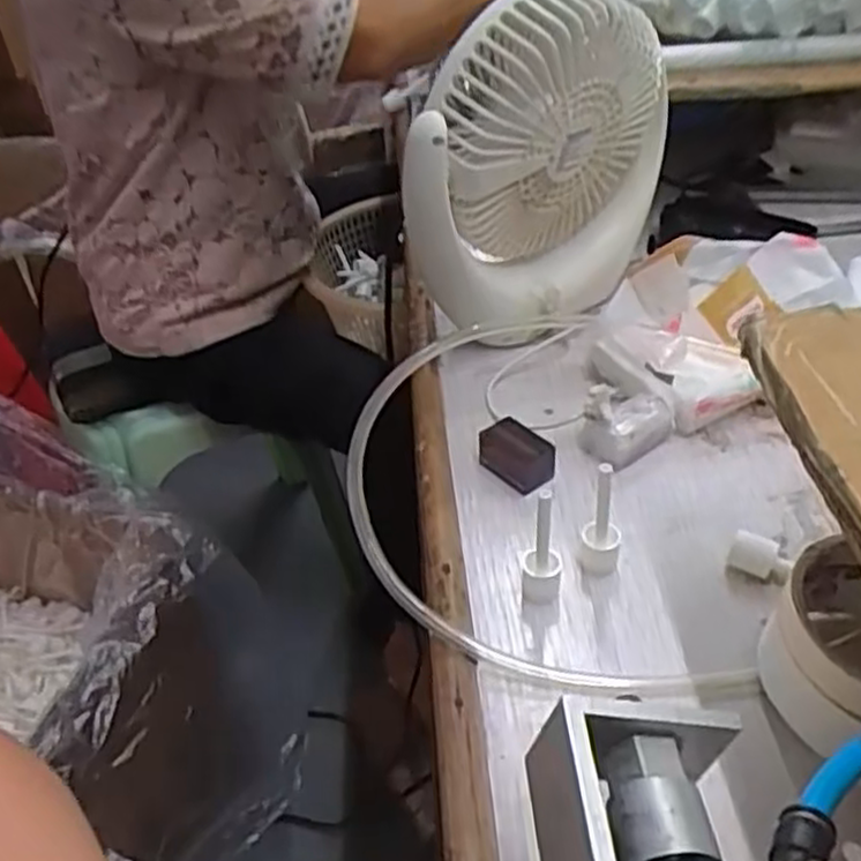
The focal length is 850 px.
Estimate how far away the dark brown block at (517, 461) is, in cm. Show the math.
Edges: (483, 429), (551, 479)
Actual size ≈ 4.7 cm
Size in the image = √((551 - 483)² + (479 - 429)²) = 84 px
Distance from the camera = focal length × actual size / size in the image = 850 × 4.7 / 84 = 47.6 cm
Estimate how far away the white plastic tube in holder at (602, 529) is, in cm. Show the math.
Edges: (609, 463), (595, 576)
Actual size ≈ 5.4 cm
Size in the image = √((609 - 595)² + (576 - 463)²) = 114 px
Distance from the camera = focal length × actual size / size in the image = 850 × 5.4 / 114 = 40.3 cm
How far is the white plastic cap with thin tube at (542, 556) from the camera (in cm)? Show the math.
Edges: (542, 489), (541, 604)
Actual size ≈ 5.4 cm
Size in the image = √((542 - 541)² + (604 - 489)²) = 115 px
Distance from the camera = focal length × actual size / size in the image = 850 × 5.4 / 115 = 39.9 cm
